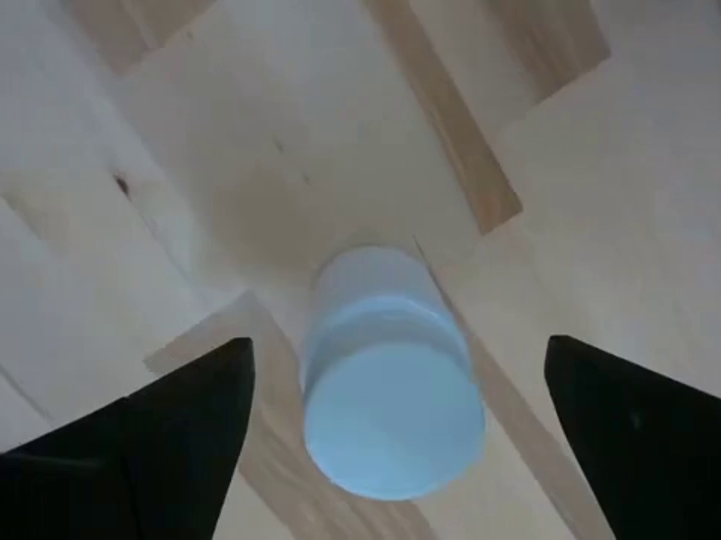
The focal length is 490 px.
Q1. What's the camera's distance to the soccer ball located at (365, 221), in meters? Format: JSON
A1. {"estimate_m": null}

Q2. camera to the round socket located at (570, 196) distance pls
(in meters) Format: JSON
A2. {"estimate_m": null}

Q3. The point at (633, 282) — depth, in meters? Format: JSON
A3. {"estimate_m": 0.159}

